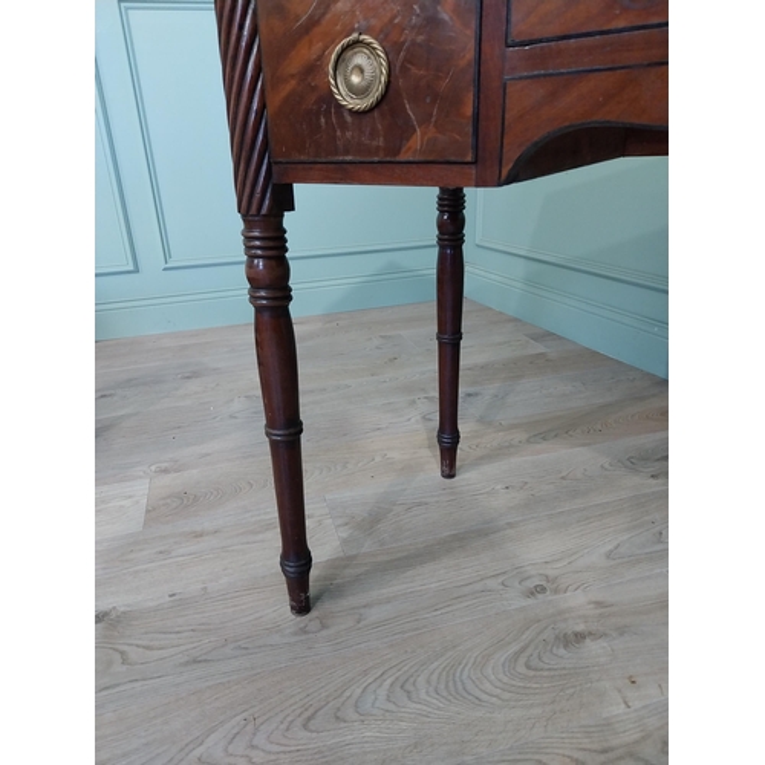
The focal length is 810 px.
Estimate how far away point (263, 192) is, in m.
0.777
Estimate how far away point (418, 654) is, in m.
0.860
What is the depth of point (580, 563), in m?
0.975
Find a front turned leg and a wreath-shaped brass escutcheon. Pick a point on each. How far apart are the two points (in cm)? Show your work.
Front turned leg: at (279, 393), depth: about 83.2 cm
Wreath-shaped brass escutcheon: at (358, 72), depth: about 70.4 cm
Offset in the image plane: about 29.6 cm
Depth offset = 83.2 - 70.4 = 12.8 cm
Distance = sqrt(offset in the image plane^2 + depth offset^2) = sqrt(29.6^2 + 12.8^2) = 32.2 cm
